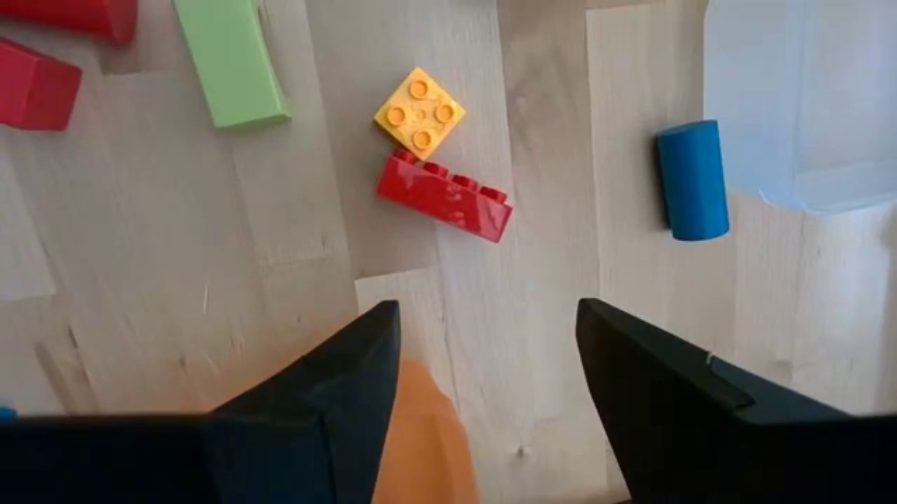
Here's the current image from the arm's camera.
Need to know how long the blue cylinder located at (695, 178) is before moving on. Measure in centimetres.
Roughly 6.3 centimetres.
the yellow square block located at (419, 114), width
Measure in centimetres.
Roughly 3.1 centimetres.
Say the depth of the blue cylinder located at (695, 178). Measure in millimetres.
Roughly 241 millimetres.
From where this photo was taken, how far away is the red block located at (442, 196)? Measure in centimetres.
Roughly 21.4 centimetres.
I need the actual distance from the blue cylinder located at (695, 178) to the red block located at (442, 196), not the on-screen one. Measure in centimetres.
Roughly 13.8 centimetres.
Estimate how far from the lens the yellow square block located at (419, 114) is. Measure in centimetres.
Roughly 21.5 centimetres.
